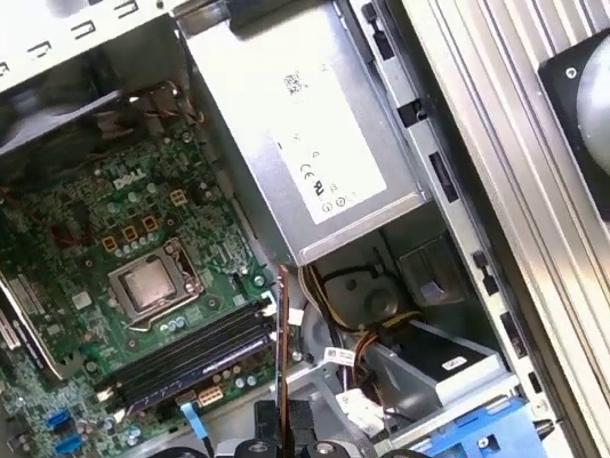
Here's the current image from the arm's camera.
### Does dragging the processor socket leftward take it away from the middle of the image?
Yes.

### To drag the blue drive bracket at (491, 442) away from the processor socket, should I pull it leftward in the picture?
No.

### Pulled directly away from the camera, would the processor socket lead the way ahead of the blue drive bracket?
Yes.

### To centre the blue drive bracket in the photo, should the camera be panned right or left?
Right.

